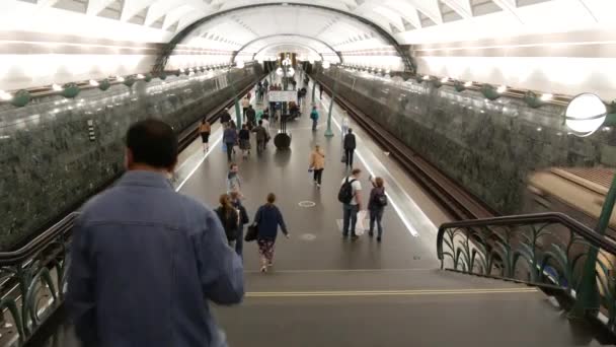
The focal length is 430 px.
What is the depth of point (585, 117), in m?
2.967
